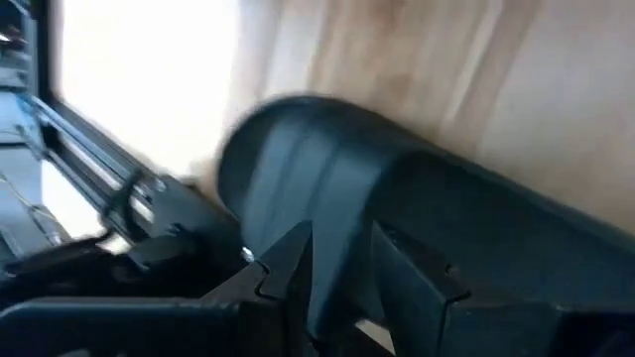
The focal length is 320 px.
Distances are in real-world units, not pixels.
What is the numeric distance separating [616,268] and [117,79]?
1.318 feet

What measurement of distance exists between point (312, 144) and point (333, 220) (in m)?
0.033

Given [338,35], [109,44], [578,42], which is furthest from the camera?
[109,44]

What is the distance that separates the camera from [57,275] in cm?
15.2

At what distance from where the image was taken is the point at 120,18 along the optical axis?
0.307 meters

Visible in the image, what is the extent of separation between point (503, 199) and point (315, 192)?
0.077m

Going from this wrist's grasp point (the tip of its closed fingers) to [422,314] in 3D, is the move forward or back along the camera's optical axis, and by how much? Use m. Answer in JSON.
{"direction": "back", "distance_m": 0.042}

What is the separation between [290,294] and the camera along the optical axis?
6.3 centimetres

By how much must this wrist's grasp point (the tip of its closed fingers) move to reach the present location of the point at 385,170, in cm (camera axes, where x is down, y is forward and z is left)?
(-2.3, 0.5, -1.3)

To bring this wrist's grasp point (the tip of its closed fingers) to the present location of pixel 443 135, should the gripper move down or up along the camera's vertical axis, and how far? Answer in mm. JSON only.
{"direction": "up", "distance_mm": 41}

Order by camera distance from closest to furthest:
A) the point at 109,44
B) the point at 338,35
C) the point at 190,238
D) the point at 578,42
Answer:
the point at 578,42
the point at 338,35
the point at 190,238
the point at 109,44

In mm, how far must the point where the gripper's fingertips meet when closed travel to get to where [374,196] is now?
18

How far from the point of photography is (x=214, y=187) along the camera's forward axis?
0.841 ft

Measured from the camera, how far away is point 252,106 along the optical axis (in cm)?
22.3

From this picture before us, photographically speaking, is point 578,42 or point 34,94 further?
point 34,94

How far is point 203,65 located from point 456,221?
213 mm

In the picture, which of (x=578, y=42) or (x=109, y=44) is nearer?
(x=578, y=42)

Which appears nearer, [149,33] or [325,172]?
[325,172]

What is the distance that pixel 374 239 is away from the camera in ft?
0.339

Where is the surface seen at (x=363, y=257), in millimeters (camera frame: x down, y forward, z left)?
(29, 124, -17)

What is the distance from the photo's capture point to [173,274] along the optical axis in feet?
0.656

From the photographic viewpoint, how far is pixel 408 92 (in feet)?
0.528

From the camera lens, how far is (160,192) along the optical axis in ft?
0.919

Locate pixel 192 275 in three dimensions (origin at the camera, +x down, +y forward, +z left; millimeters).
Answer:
(61, 207, 82)

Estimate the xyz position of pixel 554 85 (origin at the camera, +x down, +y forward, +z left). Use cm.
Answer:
(-3.8, 12.8, -9.4)

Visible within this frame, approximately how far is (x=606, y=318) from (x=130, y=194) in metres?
0.357
